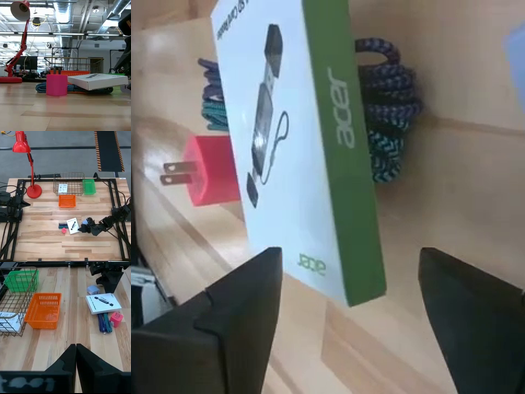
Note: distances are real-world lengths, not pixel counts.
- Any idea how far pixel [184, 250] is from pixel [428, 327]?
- Roughly 293 mm.
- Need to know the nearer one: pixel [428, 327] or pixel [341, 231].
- Pixel [341, 231].
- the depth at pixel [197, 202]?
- Roughly 198 mm.
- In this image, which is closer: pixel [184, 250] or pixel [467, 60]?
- Pixel [467, 60].
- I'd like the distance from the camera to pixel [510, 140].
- Roughly 100 mm.
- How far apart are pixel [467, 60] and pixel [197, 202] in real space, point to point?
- Roughly 153 mm.
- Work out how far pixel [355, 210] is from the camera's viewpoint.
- Roughly 104 mm.
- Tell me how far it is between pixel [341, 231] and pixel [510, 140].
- Roughly 53 mm.
